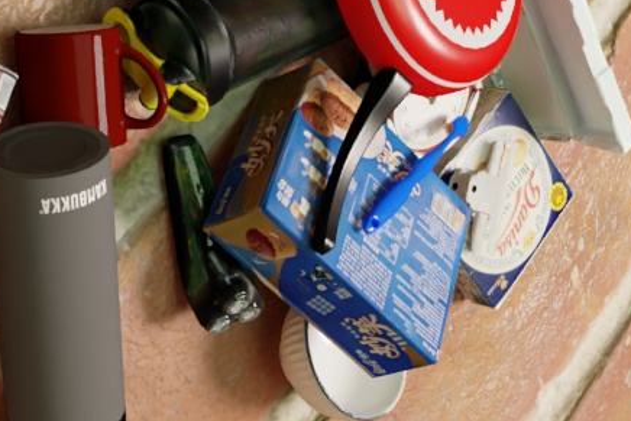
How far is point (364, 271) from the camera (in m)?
1.006
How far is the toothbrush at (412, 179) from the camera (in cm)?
105.5
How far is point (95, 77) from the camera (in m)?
0.889
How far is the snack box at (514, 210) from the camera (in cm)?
120.3
